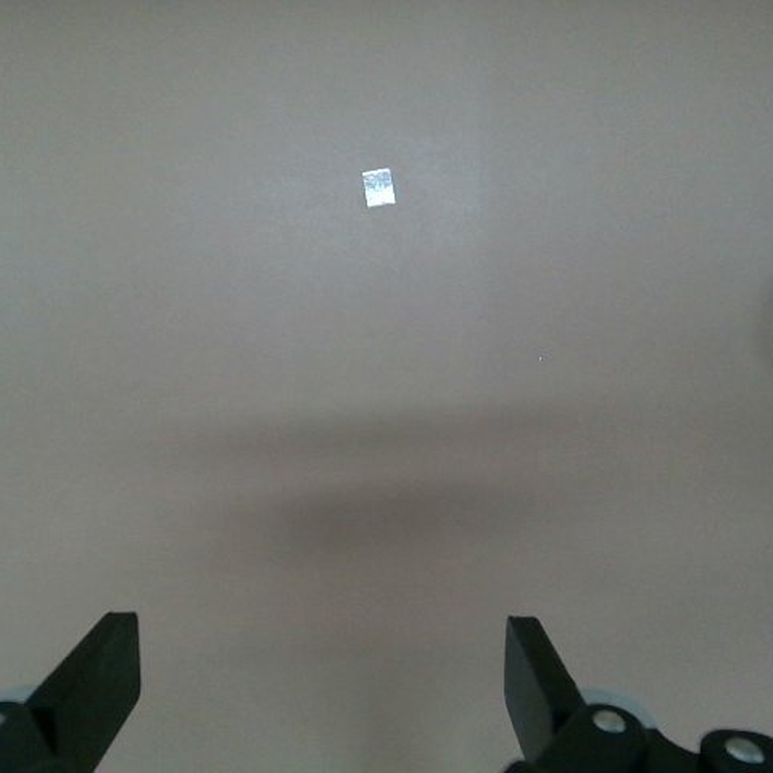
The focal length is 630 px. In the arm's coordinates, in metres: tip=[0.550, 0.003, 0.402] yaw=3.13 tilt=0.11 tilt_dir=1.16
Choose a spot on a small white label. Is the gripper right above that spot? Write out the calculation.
Small white label: pixel (379, 186)
Going straight down, the gripper lands at: (372, 376)
Offset right in the image: about 0.009 m
Offset up in the image: about 0.165 m
Image right, in the arm's axes = (cos(yaw), sin(yaw)) = (cos(3.13), sin(3.13)) = (-1.000, 0.012)
Image up, in the arm's axes = (-sin(yaw), cos(yaw)) = (-0.012, -1.000)
Move = offset right * image right + offset up * image up = 0.009 * (-1.000, 0.012) + 0.165 * (-0.012, -1.000) = (-0.011, -0.165) m
New position = tip + move = (0.550, 0.003) + (-0.011, -0.165) = (0.539, -0.162) m
Distance to move = sqrt((-0.011)^2 + (-0.165)^2) = 0.165 m
Lined up (within 0.02 m)? 0.165 >= 0.02, so no
